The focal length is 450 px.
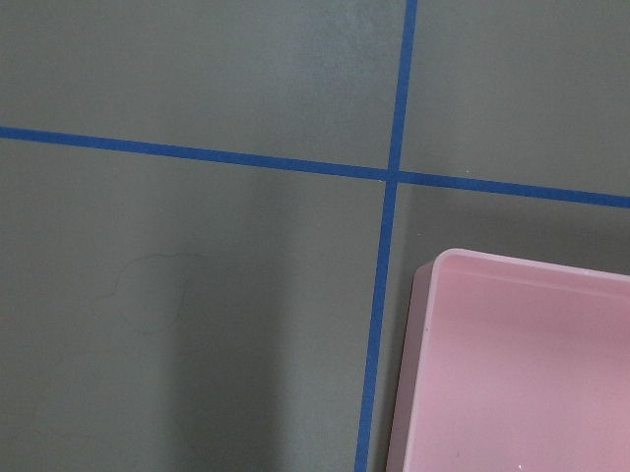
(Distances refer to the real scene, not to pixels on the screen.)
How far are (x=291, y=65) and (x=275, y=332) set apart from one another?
0.239 m

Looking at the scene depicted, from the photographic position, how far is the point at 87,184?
1.333 feet

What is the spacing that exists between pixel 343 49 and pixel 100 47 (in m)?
0.221

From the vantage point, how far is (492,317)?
0.386m

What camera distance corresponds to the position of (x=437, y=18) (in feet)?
1.347

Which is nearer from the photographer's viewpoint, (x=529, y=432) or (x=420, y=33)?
(x=529, y=432)

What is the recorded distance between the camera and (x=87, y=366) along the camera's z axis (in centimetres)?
39.6

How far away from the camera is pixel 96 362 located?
1.300 feet

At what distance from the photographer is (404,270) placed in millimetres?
395

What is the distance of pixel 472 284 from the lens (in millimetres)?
390

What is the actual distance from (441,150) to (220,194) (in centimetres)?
20.0

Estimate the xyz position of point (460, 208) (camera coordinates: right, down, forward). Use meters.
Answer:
(0.126, -0.022, 0.398)

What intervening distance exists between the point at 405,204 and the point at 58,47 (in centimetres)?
34.6

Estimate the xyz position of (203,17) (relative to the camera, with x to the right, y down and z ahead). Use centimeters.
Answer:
(-10.3, -19.9, 41.5)

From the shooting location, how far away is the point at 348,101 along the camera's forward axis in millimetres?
407

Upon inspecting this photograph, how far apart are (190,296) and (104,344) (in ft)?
0.281

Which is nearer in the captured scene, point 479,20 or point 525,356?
point 525,356

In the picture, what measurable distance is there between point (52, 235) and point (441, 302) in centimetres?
34.6

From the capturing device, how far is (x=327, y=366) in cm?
39.2

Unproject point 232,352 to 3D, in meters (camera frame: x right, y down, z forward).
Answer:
(-0.072, 0.102, 0.394)
